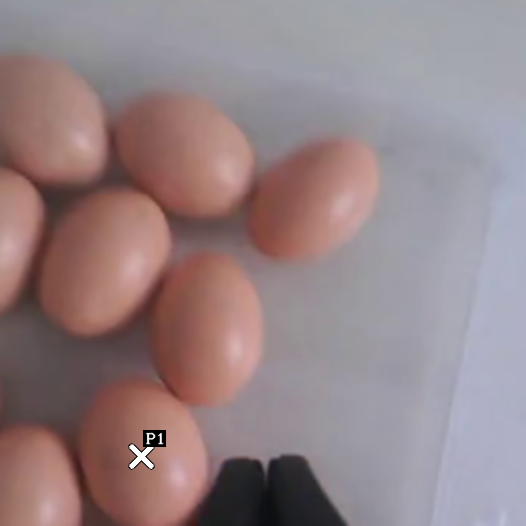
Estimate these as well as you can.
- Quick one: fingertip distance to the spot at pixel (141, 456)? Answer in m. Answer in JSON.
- {"estimate_m": 0.124}
